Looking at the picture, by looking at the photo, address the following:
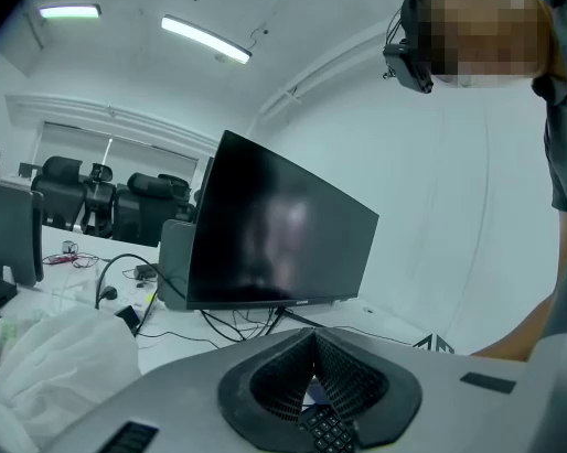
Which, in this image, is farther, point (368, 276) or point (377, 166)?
point (377, 166)

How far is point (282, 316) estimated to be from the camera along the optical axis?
0.521m

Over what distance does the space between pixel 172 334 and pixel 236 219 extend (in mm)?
317

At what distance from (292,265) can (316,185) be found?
0.703ft

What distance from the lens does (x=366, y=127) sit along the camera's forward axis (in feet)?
4.171

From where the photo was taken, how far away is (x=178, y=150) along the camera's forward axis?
9.133 ft

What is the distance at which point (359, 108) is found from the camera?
1.415 meters

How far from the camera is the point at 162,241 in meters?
0.390

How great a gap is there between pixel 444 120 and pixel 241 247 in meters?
1.411

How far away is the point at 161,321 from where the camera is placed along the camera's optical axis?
0.345 m

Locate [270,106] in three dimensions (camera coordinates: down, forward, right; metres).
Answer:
(-2.008, 2.529, -0.260)

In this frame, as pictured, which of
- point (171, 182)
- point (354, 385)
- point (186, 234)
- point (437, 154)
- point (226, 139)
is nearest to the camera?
point (354, 385)

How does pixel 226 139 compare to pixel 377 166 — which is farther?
pixel 377 166

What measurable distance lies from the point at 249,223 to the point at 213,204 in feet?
0.265

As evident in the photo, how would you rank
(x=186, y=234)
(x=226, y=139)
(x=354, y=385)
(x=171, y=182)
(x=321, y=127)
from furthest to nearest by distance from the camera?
1. (x=321, y=127)
2. (x=171, y=182)
3. (x=186, y=234)
4. (x=226, y=139)
5. (x=354, y=385)

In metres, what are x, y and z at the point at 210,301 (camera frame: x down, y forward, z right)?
(0.153, 0.318, -0.158)

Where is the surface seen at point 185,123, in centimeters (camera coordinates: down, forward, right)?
(-163.1, 232.3, -156.2)

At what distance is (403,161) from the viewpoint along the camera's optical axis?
92.9 centimetres

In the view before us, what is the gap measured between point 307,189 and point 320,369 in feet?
1.242

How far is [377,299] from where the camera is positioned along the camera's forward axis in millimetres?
829

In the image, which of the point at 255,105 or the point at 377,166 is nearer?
the point at 377,166

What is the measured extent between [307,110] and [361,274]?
259.3 cm

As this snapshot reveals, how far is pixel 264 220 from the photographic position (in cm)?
36.2
